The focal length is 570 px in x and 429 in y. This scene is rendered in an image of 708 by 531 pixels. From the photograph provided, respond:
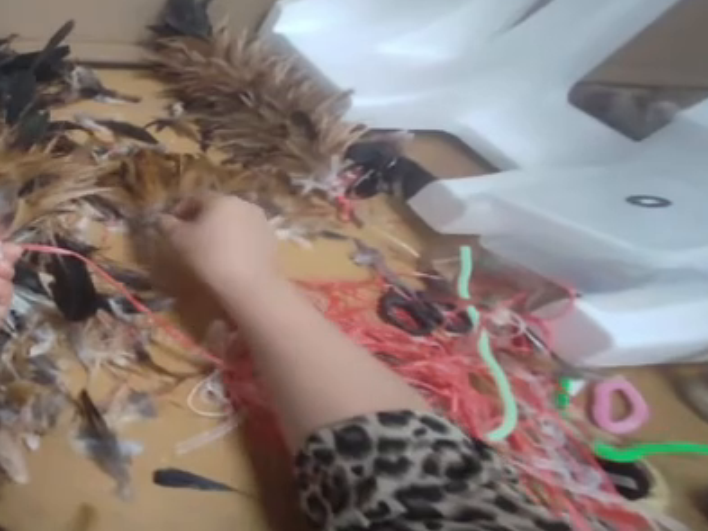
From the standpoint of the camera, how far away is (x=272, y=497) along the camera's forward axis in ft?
1.280

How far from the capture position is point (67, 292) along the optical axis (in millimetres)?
401

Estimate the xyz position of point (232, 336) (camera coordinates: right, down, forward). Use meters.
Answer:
(-0.080, 0.073, 0.453)

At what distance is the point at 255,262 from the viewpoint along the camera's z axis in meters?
0.413

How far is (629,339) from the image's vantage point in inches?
22.07

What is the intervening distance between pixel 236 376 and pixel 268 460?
71 millimetres

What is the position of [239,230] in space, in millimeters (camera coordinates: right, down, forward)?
(-69, -31, 419)

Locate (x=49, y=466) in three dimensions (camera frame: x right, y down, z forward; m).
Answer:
(-0.166, 0.168, 0.323)

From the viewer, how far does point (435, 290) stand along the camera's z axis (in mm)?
605

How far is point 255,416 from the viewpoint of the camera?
415mm

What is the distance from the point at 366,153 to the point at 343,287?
262 mm

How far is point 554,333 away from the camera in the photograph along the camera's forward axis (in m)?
0.578

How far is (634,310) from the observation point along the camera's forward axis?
22.23 inches

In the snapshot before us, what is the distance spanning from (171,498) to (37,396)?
112mm

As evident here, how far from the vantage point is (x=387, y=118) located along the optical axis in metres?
0.822
